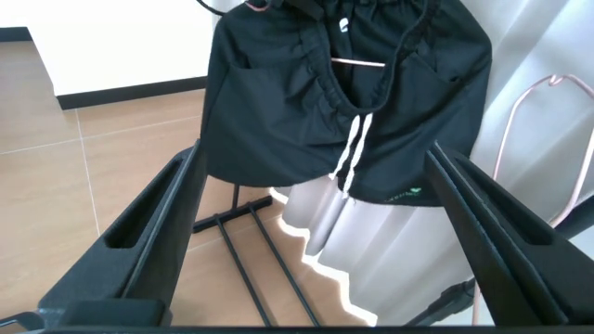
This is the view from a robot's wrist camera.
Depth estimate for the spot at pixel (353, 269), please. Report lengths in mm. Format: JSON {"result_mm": 1208}
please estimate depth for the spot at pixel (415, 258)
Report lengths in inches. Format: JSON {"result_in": 35.1}
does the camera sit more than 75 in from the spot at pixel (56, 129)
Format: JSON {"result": false}
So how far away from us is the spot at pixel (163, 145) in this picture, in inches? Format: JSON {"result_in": 62.1}
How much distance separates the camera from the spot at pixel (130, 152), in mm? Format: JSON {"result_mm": 1485}
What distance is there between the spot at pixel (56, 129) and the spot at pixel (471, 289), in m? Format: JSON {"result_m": 1.803}
